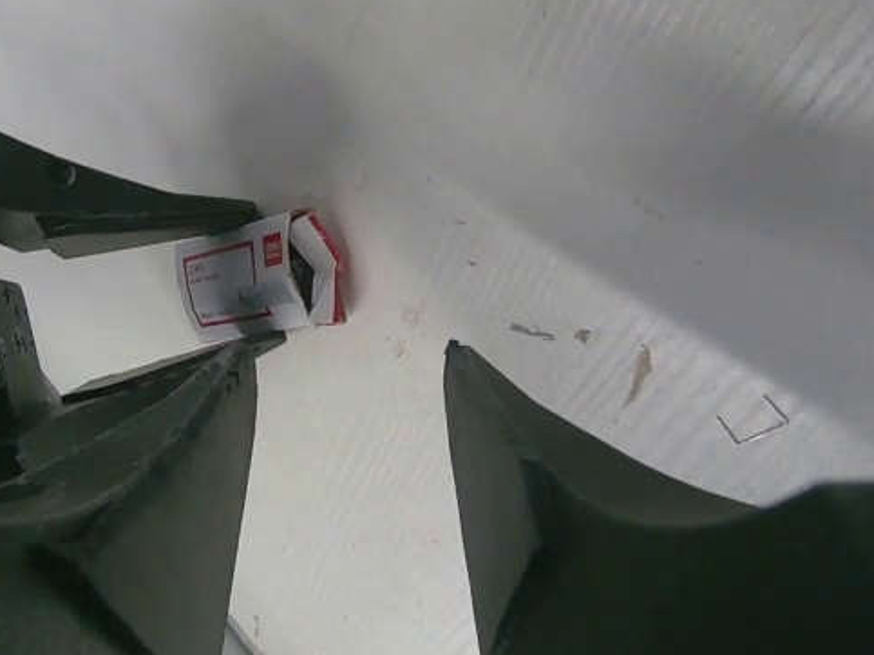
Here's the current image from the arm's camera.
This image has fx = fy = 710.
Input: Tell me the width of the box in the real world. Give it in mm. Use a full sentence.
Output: From the image, the width of the box is estimated at 36 millimetres.
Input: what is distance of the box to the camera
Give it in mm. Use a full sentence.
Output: The range from the camera to the box is 229 millimetres.
